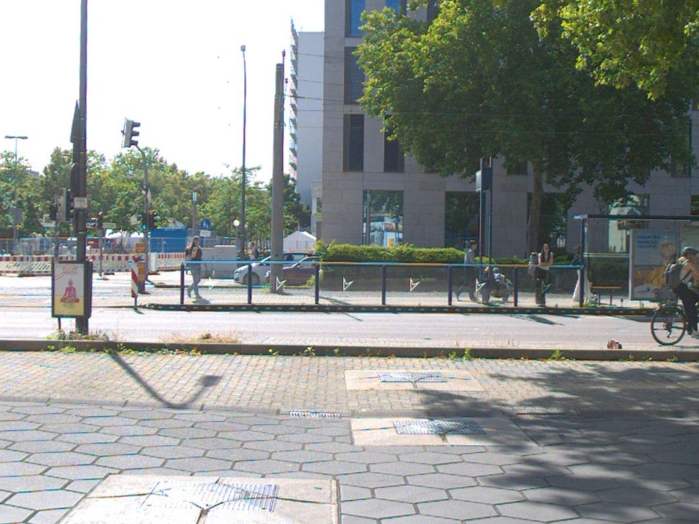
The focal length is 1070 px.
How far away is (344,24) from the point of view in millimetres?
64963

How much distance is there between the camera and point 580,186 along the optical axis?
6497cm

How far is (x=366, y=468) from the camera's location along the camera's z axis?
780cm

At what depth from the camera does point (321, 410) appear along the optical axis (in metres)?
10.6

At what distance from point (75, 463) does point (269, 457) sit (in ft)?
4.73

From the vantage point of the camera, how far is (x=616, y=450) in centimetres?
859

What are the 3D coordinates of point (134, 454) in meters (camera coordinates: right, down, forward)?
(-1.63, 1.39, 8.12)

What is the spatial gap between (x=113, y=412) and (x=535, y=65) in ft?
137

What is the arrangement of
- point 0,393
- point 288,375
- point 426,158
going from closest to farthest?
1. point 0,393
2. point 288,375
3. point 426,158

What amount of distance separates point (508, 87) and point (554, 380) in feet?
126

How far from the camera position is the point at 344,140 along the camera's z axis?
6516cm

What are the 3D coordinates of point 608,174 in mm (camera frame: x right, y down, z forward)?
(13256, -4249, 54164)

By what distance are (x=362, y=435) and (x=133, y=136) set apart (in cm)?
3743

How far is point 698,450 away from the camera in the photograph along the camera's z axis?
8.71m

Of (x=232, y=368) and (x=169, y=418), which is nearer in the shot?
(x=169, y=418)

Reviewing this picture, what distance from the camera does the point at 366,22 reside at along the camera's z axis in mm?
53469

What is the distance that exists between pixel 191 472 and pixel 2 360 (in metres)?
6.97

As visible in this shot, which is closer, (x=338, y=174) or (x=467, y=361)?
(x=467, y=361)

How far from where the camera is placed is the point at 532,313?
28.3 m

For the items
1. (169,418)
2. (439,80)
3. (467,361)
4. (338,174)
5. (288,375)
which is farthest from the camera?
(338,174)

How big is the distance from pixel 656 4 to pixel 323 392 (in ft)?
23.5

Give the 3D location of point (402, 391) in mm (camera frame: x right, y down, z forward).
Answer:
(583, 1368, 11802)

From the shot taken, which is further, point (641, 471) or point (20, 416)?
point (20, 416)
